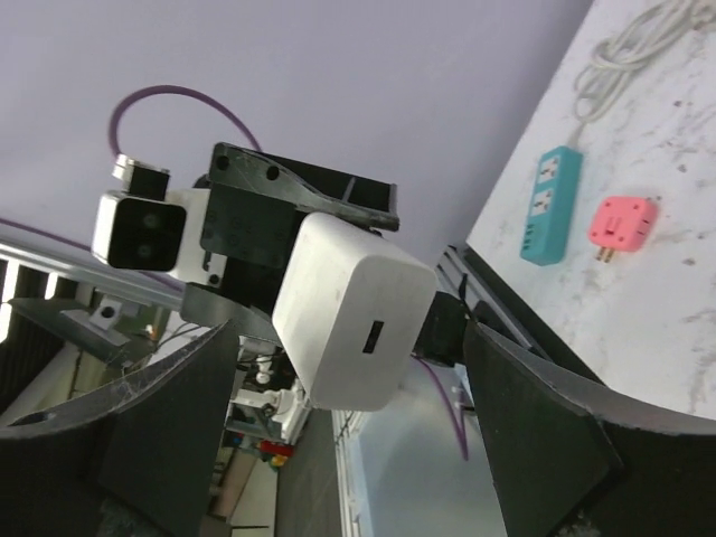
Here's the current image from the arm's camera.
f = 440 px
Suppose a toy car drives from the teal power strip located at column 561, row 165 straight to the photo's left side. Does it have to cross the middle of the photo? yes
To protect a centred gripper from the teal power strip located at column 561, row 165, on which side should a bumper pad go, right or left? right
